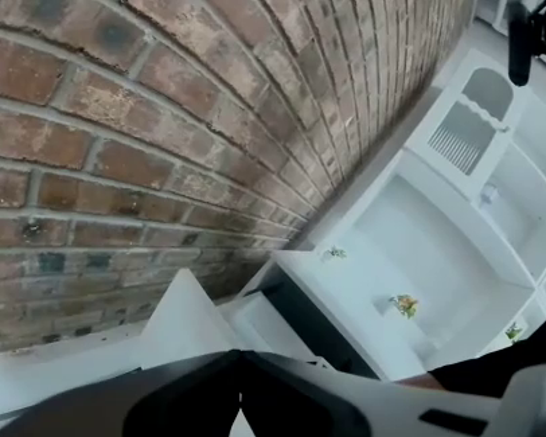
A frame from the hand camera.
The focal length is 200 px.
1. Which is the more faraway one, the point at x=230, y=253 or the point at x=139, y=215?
The point at x=230, y=253
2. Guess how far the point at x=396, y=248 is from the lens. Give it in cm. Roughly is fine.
About 90 cm
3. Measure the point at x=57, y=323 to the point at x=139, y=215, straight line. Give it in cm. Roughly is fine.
About 30 cm
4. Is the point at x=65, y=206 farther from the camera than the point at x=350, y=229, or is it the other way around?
The point at x=350, y=229
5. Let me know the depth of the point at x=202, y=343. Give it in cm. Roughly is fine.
About 20 cm
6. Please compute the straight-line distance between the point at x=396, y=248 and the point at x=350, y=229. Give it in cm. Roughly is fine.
About 23 cm
